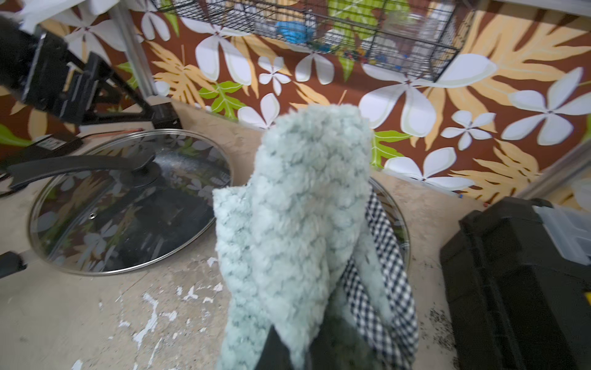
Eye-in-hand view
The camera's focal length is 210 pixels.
From the viewpoint of this photo, the spot at pixel (x=265, y=54) is 55.3 cm away.
Of the spot at pixel (x=473, y=332) and the spot at pixel (x=456, y=20), the one with the larger depth is the spot at pixel (x=456, y=20).
The estimated depth of the spot at pixel (x=517, y=107) from the camera is 43.3 cm.
Comparing the spot at pixel (x=499, y=120) and the spot at pixel (x=206, y=27), the smaller distance from the camera belongs to the spot at pixel (x=499, y=120).
